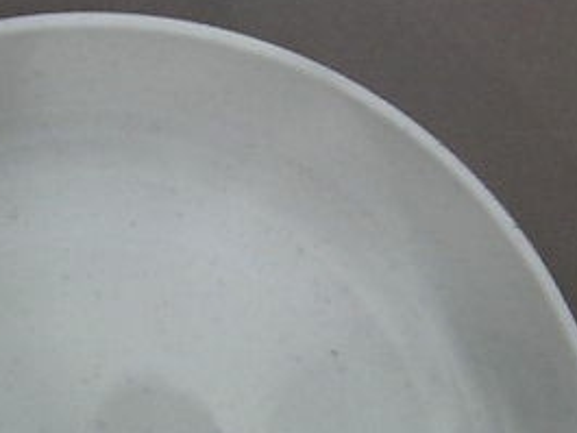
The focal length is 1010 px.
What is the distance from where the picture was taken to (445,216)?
0.681ft

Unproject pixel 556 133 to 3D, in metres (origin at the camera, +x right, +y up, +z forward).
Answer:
(0.061, 0.019, 0.243)

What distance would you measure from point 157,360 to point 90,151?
1.82 inches

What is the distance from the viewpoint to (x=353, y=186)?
21.2cm

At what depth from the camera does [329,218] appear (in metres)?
0.216

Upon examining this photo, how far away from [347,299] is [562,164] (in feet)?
0.208

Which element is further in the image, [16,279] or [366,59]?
[366,59]

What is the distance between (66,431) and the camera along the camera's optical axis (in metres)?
0.203

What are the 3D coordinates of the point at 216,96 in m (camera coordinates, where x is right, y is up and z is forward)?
(-0.015, 0.024, 0.205)

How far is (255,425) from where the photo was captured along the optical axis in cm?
21.1

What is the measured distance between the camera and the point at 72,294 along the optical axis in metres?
0.207

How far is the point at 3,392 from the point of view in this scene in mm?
201

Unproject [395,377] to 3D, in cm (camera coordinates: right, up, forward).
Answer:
(2.3, -3.5, 21.8)

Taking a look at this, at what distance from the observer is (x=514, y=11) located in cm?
24.6

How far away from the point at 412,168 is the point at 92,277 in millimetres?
69

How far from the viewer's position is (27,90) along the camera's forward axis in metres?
0.198

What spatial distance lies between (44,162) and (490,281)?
0.094 m

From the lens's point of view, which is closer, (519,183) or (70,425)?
(70,425)

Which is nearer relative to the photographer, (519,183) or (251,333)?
(251,333)

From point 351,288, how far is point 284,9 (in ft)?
0.215

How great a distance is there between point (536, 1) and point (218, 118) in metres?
0.087
